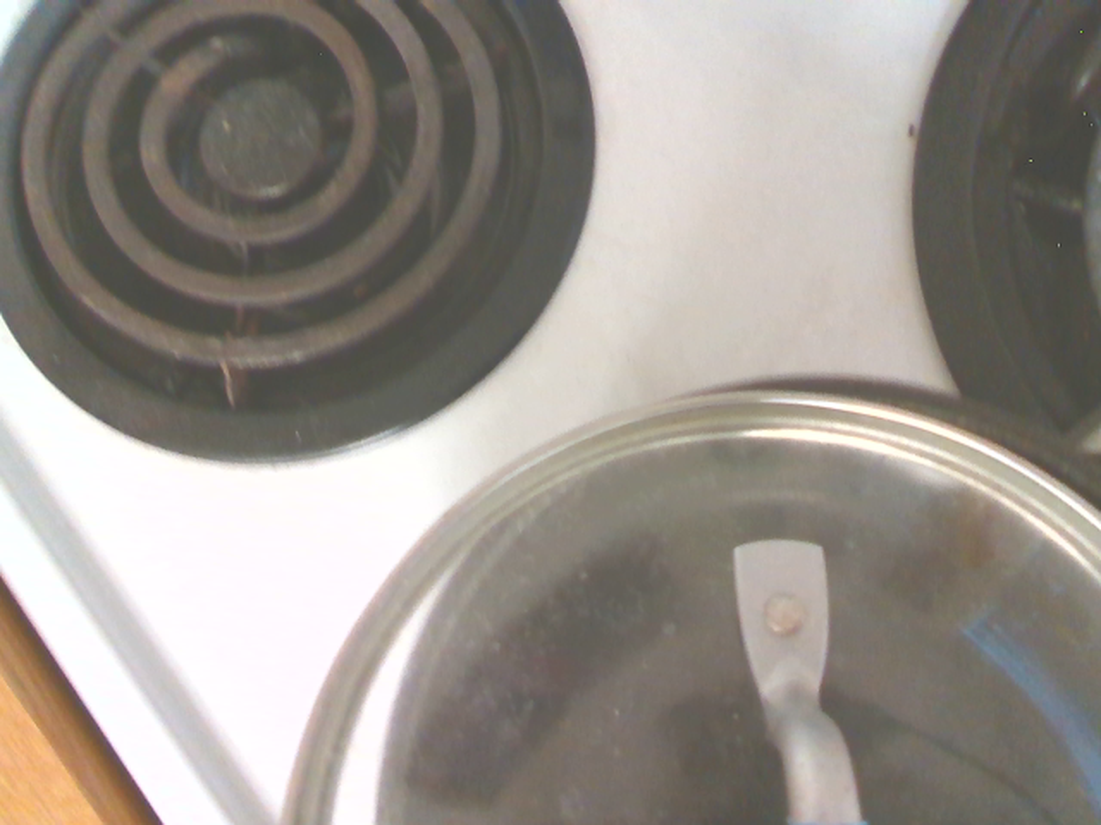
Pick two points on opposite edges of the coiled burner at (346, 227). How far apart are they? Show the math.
Real span ≈ 15.8 cm
Edges: (23, 227), (578, 227)
Span in the image = 578 − 23 = 555 px
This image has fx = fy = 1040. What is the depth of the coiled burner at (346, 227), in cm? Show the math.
Distance from the camera = focal length × real span / span in the image = 1040 × 15.8 / 555 = 29.6 cm
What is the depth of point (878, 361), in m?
0.28
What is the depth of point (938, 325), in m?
0.28
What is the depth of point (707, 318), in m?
0.29
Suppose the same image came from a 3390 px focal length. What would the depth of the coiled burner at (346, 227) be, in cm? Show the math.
Distance from the camera = focal length × real span / span in the image = 3390 × 15.8 / 555 = 96.5 cm
